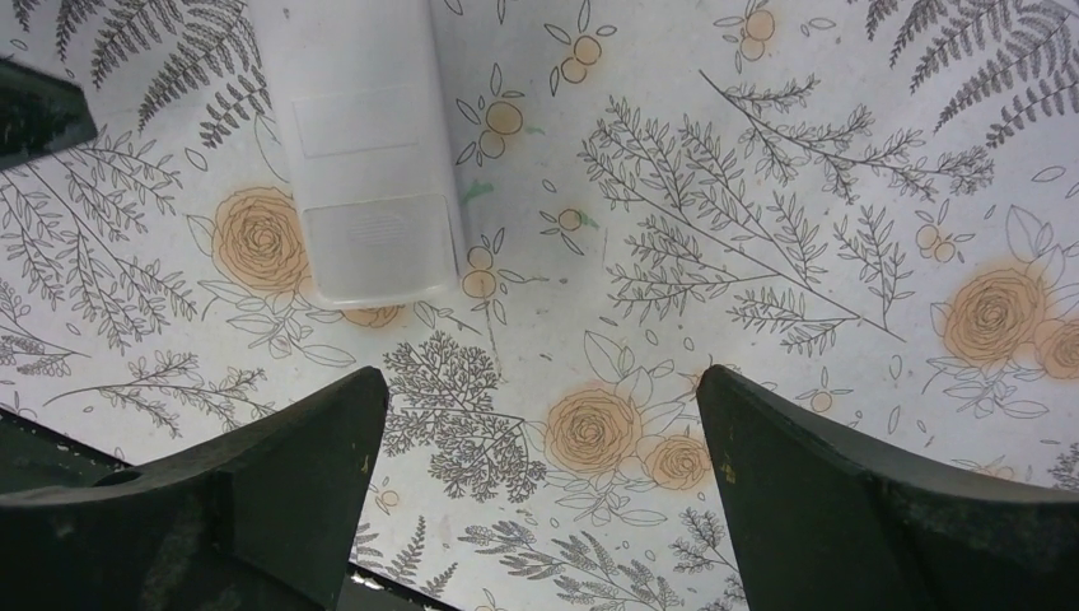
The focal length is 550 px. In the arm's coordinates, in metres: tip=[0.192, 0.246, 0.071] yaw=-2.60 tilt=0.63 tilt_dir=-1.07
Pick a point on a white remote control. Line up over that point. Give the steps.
White remote control: at (350, 63)
Spot straight below the gripper: (538, 315)
Offset right in the picture ≈ -0.058 m
Offset up in the picture ≈ 0.088 m
Picture right, in the arm's axes = (cos(yaw), sin(yaw)) = (cos(-2.60), sin(-2.60)) = (-0.857, -0.516)
Picture up, in the arm's axes = (-sin(yaw), cos(yaw)) = (0.516, -0.857)
Move = offset right × picture right + offset up × picture up = -0.058 × (-0.857, -0.516) + 0.088 × (0.516, -0.857) = (0.095, -0.045) m
Goal = tip + move = (0.192, 0.246) + (0.095, -0.045) = (0.287, 0.201) m
Distance to move = √(0.095² + (-0.045)²) = 0.105 m
Lined up already (within 0.02 m)? 0.105 ≥ 0.02, so no
